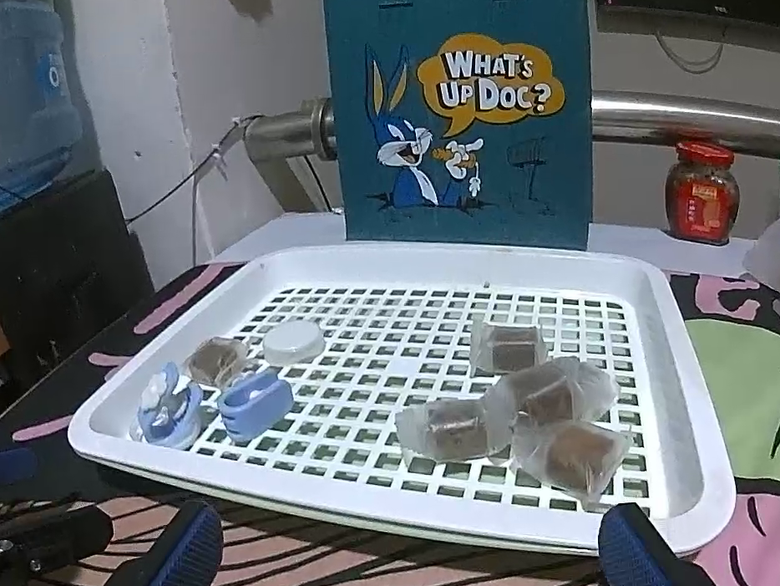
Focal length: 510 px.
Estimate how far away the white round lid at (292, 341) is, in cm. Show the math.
Physical size ≈ 3.7 cm
Endpoints: (263, 349), (321, 334)
Size in the image = sqrt((321 - 263)^2 + (349 - 334)^2) = 60 px
Distance = focal length * physical size / size in the image = 510 * 3.7 / 60 = 31.4 cm
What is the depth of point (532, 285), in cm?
36.2
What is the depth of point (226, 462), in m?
0.20
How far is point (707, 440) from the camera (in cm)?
18.3
